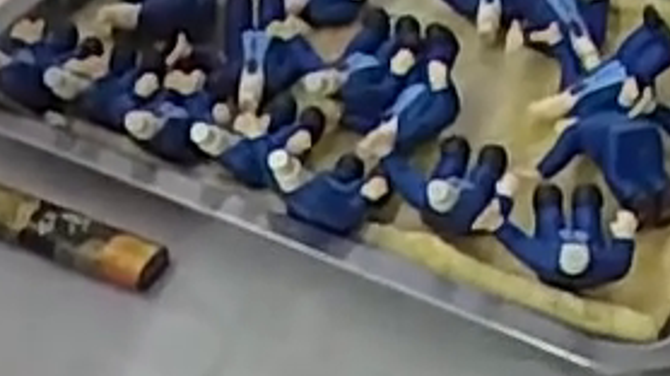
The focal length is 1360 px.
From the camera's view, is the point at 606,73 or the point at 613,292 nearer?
the point at 613,292

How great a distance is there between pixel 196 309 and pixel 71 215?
0.059 m

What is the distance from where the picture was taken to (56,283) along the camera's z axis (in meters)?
0.475

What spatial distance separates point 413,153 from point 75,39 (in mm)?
151

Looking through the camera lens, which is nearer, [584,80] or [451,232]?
[451,232]

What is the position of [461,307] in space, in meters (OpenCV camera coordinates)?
(0.041, 0.039, 0.439)

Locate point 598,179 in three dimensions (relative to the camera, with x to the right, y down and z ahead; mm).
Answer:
(96, -3, 492)

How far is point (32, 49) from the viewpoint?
1.709 feet

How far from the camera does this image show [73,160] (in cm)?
49.3

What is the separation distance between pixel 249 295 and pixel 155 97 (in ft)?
0.295

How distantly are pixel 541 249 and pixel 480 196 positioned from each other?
43mm

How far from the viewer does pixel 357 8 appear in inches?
22.19

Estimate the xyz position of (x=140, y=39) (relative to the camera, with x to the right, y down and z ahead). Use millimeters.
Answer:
(-77, -59, 550)

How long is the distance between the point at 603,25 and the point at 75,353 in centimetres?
24.7

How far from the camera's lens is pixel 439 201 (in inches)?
17.67

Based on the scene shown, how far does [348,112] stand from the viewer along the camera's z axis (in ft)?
1.693

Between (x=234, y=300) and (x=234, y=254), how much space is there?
2.1 cm

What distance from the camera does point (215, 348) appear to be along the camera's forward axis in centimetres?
44.8

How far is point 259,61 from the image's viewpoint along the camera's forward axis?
53.0cm

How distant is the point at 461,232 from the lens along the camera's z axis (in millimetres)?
469
